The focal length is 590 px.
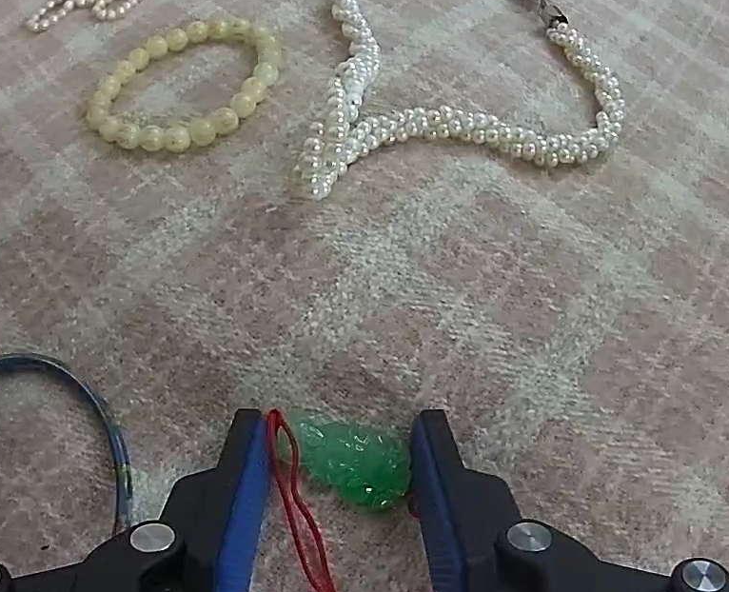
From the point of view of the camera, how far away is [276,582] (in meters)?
0.107

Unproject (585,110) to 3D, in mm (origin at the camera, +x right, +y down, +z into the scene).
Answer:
(71, -58, 171)

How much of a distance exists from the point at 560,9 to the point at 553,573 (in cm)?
19.2

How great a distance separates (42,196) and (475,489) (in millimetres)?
138

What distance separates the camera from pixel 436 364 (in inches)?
5.11

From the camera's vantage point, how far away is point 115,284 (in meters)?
0.136

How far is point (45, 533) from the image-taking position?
0.108 metres

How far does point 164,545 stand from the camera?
0.075 m

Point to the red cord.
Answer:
(315, 549)

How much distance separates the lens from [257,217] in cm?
14.6

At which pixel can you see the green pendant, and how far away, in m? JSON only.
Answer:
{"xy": [358, 463], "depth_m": 0.117}

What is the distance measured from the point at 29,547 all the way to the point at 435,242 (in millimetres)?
121

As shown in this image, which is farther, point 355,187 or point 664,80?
point 664,80

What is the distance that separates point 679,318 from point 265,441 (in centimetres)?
10.7

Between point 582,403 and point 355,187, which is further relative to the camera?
point 355,187

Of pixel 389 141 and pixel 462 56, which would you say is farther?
pixel 462 56

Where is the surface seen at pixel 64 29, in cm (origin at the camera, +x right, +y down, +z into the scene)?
(-11.2, -10.0, 18.3)

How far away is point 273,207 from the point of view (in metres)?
0.148

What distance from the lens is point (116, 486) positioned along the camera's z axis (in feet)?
0.372
